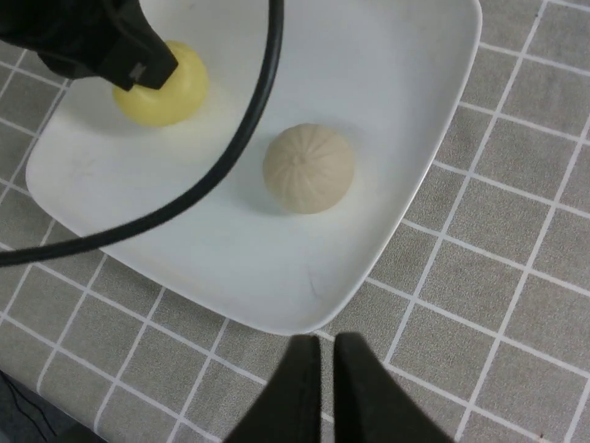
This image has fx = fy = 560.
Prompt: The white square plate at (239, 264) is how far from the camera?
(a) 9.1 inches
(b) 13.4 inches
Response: b

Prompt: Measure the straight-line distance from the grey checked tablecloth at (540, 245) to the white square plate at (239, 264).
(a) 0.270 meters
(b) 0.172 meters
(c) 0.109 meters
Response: b

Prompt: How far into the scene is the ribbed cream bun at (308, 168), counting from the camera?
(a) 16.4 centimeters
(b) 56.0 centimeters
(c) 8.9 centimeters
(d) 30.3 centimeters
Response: d

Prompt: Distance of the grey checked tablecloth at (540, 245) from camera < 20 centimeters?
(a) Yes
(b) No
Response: b

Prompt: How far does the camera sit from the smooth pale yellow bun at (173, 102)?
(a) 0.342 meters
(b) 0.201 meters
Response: a

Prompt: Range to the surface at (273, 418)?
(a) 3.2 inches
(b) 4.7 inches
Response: a

